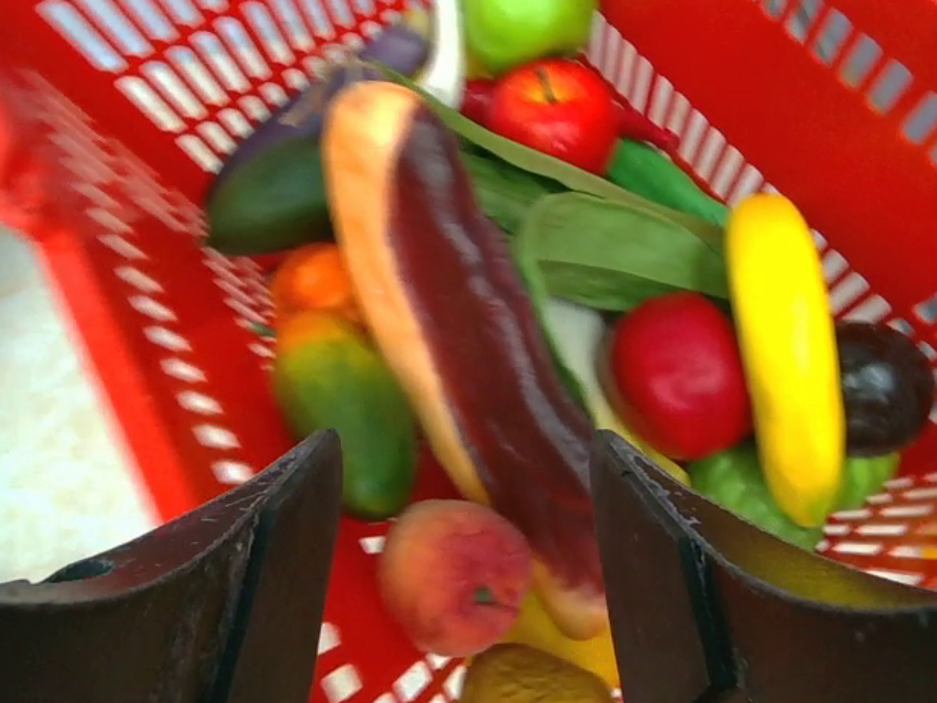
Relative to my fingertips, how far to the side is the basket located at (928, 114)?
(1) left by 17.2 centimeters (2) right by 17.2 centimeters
2
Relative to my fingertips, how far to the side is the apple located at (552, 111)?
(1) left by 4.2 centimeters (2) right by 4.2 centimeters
2
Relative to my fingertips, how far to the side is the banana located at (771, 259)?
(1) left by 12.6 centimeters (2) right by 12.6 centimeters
2
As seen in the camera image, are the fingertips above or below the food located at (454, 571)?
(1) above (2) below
1
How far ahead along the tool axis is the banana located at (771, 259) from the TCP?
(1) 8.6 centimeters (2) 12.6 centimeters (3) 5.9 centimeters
2
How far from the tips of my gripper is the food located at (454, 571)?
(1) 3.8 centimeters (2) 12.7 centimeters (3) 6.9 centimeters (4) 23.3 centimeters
2
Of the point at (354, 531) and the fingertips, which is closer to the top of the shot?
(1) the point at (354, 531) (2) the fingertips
2
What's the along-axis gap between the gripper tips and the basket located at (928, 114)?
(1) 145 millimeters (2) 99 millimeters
1
